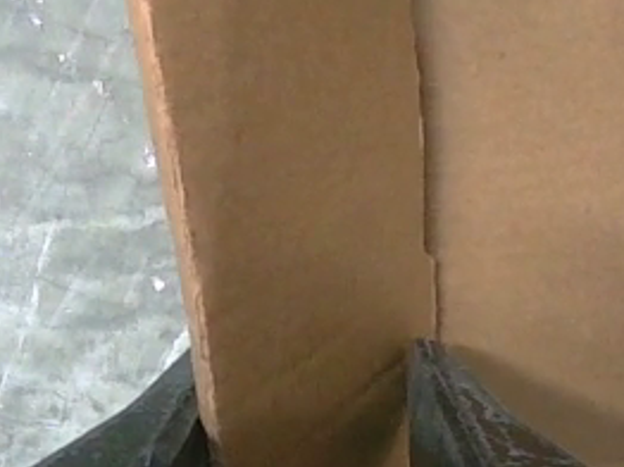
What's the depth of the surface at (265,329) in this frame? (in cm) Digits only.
11.5
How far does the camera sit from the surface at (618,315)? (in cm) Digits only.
15.6
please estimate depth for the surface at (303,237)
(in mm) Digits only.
123
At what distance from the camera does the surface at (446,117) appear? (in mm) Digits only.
154
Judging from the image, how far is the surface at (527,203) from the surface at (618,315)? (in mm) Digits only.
25
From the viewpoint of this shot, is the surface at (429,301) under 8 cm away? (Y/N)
N
